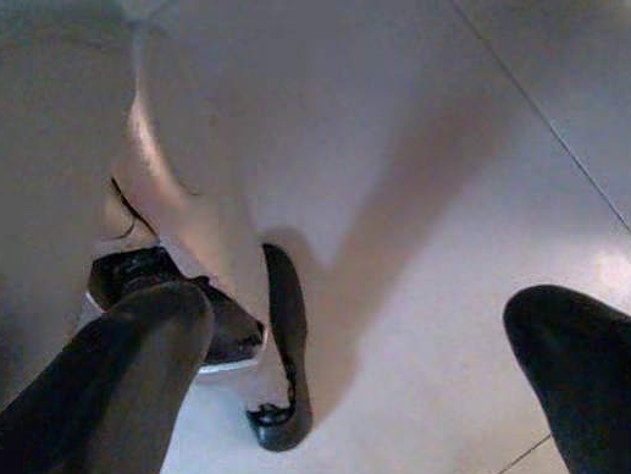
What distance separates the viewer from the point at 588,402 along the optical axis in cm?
7.5

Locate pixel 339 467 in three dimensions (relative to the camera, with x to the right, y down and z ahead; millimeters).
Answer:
(24, 225, 479)

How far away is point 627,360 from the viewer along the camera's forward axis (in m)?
0.069

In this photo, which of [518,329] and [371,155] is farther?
[371,155]

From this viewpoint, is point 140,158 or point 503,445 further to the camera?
point 503,445

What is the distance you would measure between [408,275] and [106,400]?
0.440 metres

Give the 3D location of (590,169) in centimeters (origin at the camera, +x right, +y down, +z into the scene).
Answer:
(27.7, -6.8, 48.8)

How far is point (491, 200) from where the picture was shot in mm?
492

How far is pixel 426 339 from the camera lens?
48.3 cm

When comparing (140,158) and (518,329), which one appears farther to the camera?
(140,158)

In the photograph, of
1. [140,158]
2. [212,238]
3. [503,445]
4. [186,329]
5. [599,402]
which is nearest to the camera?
[599,402]

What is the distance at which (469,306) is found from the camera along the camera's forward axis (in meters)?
0.482

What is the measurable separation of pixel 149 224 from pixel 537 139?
43.0cm

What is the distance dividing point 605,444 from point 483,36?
49.9cm

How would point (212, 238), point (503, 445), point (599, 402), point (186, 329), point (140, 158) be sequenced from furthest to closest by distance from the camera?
point (503, 445) > point (212, 238) > point (140, 158) > point (186, 329) > point (599, 402)

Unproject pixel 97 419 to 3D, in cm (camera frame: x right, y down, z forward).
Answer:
(-2.8, 2.3, 6.3)

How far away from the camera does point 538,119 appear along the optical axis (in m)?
0.491

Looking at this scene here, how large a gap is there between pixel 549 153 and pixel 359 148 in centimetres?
19.2

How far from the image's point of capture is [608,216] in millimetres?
483

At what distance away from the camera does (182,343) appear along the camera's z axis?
0.301ft

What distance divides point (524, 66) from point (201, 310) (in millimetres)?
491

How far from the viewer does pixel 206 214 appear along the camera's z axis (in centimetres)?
19.5

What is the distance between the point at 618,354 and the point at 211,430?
47.9 cm
